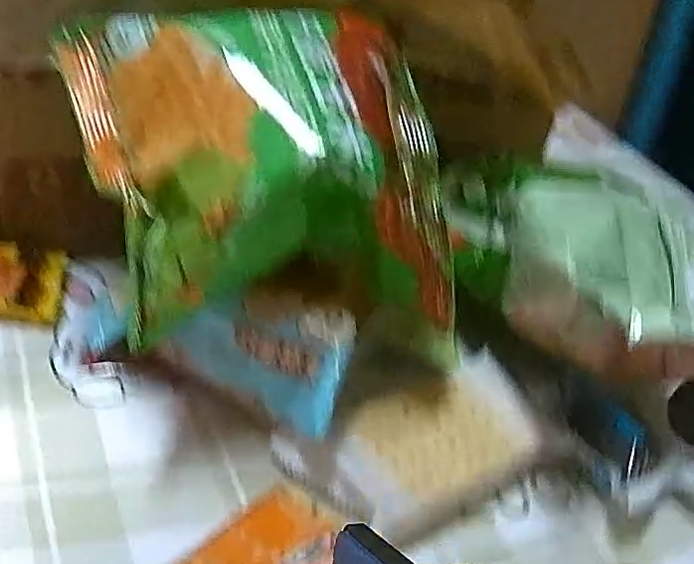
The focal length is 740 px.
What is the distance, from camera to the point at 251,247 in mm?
214

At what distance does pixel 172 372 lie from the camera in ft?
0.930

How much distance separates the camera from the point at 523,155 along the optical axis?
1.198 ft

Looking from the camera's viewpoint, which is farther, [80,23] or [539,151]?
[539,151]

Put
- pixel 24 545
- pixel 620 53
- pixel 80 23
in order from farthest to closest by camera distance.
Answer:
pixel 620 53 → pixel 80 23 → pixel 24 545

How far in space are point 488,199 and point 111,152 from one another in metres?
0.158

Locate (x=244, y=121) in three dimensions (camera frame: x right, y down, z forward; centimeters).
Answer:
(-2.8, -4.6, 21.1)

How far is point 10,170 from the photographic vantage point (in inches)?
10.94

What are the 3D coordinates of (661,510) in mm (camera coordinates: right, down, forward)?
(142, 92, 293)

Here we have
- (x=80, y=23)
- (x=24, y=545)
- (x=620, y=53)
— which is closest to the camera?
(x=24, y=545)

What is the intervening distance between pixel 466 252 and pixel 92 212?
158 millimetres

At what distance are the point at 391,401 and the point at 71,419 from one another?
118 millimetres

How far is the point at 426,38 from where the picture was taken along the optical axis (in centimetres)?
29.7

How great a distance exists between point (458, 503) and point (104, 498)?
123 mm

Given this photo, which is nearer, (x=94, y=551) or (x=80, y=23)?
(x=94, y=551)

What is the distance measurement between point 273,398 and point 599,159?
524 millimetres

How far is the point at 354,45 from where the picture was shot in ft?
0.826

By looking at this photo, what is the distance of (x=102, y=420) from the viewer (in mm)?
255

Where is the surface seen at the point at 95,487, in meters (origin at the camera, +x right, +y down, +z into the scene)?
(-0.082, 0.068, 0.229)

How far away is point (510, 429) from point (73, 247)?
199 mm

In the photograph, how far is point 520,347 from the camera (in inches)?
13.48

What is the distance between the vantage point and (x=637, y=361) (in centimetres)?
25.8

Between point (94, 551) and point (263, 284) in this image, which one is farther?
point (263, 284)
